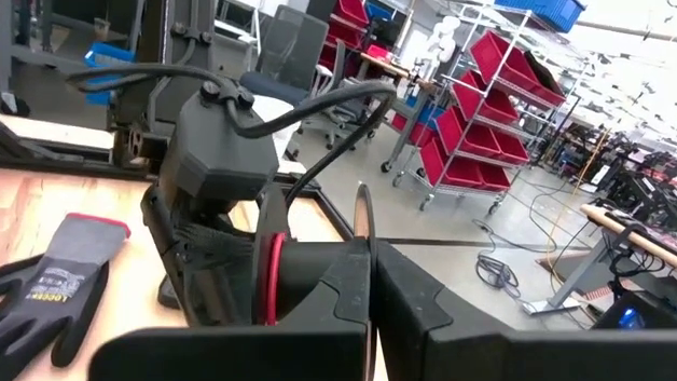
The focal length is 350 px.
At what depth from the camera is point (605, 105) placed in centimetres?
485.1

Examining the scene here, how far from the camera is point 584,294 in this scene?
277.5cm

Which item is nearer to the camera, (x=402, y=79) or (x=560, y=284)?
(x=560, y=284)

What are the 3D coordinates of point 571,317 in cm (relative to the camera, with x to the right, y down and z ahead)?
(164.4, 89.7, 243.5)

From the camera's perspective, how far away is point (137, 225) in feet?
1.634

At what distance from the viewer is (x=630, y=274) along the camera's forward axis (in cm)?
205.2

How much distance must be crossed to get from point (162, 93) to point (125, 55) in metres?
2.019

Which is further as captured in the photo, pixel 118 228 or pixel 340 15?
pixel 340 15

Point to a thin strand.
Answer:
(364,231)

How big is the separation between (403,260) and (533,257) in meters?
3.624

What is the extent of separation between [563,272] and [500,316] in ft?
4.339

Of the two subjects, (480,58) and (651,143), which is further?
(651,143)

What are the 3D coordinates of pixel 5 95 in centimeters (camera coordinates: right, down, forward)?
(-182.1, -51.9, 190.7)

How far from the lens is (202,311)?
217 millimetres

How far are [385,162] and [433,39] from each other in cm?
126.5

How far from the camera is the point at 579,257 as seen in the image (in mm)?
3418

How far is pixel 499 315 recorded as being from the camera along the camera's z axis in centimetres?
213.7

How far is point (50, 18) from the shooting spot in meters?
2.384
